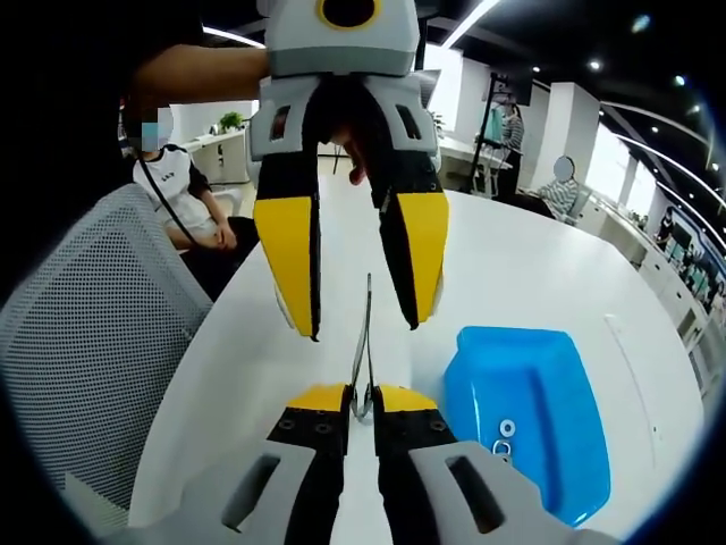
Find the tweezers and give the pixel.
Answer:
[363,341]

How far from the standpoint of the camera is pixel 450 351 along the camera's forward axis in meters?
0.205

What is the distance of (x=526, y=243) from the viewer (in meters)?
0.409

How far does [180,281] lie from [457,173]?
2.796m

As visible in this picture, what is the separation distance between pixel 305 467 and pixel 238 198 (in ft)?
3.520

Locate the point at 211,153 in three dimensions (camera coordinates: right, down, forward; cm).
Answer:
(-219.7, -177.3, 258.5)

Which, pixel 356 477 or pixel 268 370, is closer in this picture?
pixel 356 477

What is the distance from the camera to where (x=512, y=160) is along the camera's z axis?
1745mm

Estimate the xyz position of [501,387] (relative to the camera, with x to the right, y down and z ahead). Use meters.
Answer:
(0.121, 0.097, 0.170)

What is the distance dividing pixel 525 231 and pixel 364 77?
0.529 m

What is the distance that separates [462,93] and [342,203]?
4.185 meters

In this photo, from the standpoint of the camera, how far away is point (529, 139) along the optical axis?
2931mm

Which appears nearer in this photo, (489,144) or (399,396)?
(399,396)

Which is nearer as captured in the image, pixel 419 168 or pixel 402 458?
pixel 402 458

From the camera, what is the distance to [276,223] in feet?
0.246

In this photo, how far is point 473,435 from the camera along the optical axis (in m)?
0.106

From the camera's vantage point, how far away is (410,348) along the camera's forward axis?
20.5cm

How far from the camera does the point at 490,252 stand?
357mm
